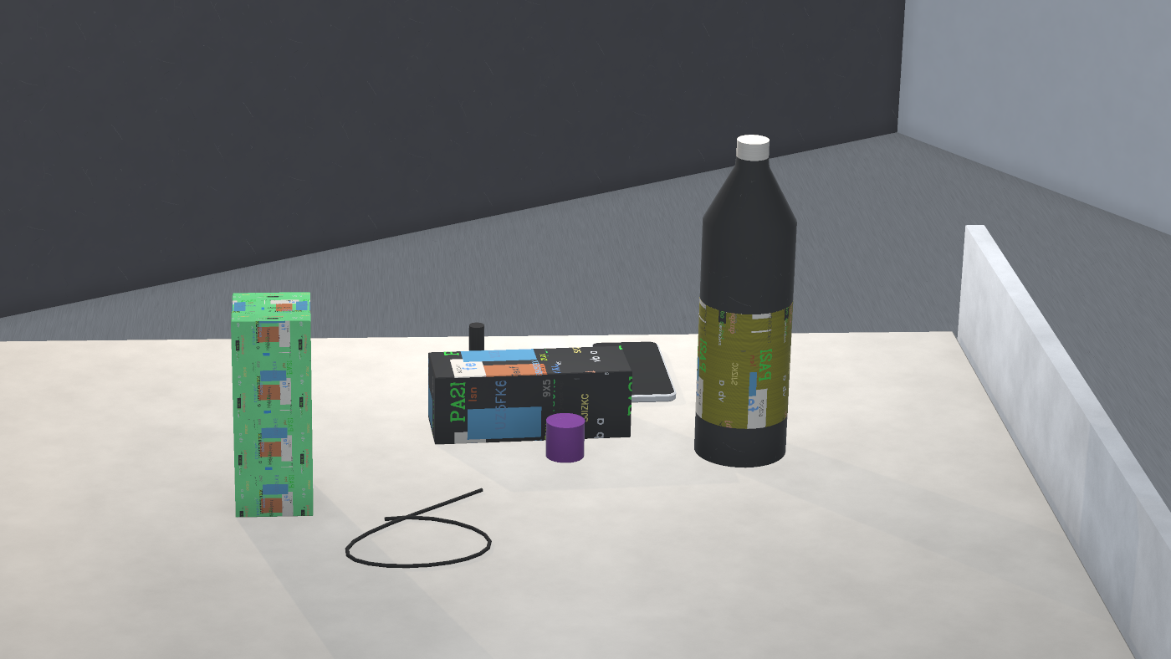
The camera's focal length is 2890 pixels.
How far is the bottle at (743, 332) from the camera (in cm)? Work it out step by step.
Physical size: about 31.8 cm
Endpoints: (737, 467), (754, 134)
Size in the image = sqrt((754 - 737)^2 + (467 - 134)^2) = 333 px
Distance = focal length * physical size / size in the image = 2890 * 31.8 / 333 = 276.0 cm
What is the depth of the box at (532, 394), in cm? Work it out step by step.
Physical size: about 19.5 cm
Endpoints: (428, 398), (631, 391)
Size in the image = sqrt((631 - 428)^2 + (398 - 391)^2) = 203 px
Distance = focal length * physical size / size in the image = 2890 * 19.5 / 203 = 277.6 cm
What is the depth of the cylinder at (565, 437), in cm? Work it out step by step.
Physical size: about 4.7 cm
Endpoints: (565, 413), (565, 462)
Size in the image = 462 - 413 = 49 px
Distance = focal length * physical size / size in the image = 2890 * 4.7 / 49 = 277.2 cm
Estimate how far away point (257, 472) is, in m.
2.594
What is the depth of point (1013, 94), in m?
6.078
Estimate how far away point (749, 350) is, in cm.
269.4
